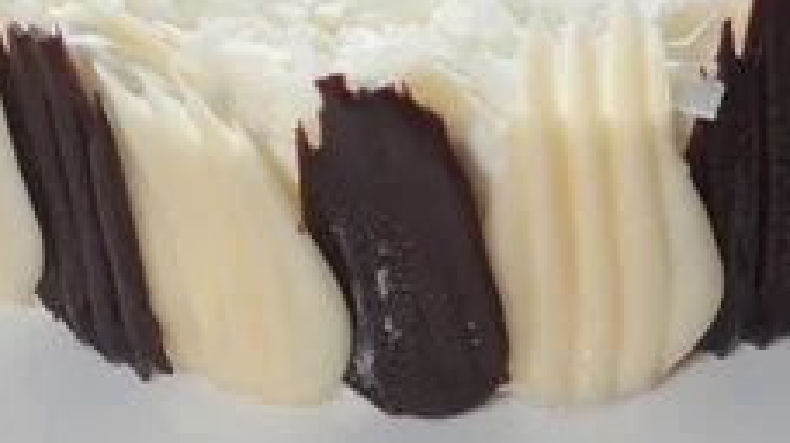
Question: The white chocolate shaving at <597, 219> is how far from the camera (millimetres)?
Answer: I'd estimate 591 mm.

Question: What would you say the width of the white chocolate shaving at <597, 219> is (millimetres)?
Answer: Probably around 29 mm.

